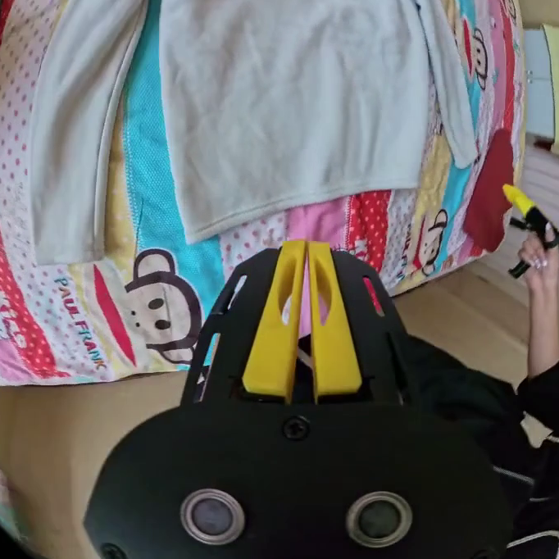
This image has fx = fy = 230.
From the camera's point of view, which is nearer: the point at x=485, y=118 or the point at x=265, y=152? Tell me briefly. The point at x=265, y=152 is in front.
Say the depth of the point at x=126, y=151. [inches] Roughly is fine. Tell me briefly. 9 in.
Looking at this photo, what's the depth of the point at x=394, y=93? [inches] Roughly is fine. Tell me briefly. About 11 in.
So which is further, the point at x=249, y=184 or the point at x=398, y=220? Tell me briefly. The point at x=398, y=220.
I'm checking: the point at x=168, y=347 further than 40 in from the camera? No
